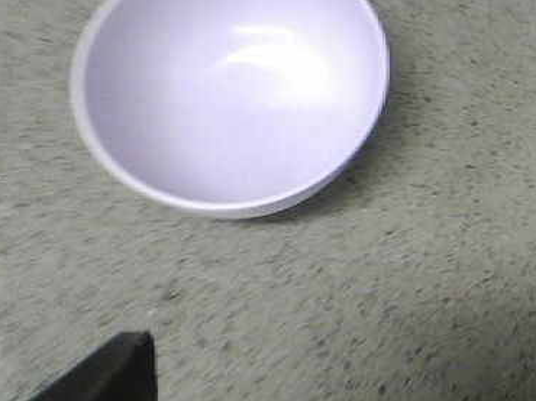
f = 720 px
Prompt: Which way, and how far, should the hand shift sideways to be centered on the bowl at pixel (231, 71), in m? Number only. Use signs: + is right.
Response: -0.061

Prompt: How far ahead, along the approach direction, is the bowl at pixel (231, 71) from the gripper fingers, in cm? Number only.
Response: 26.0

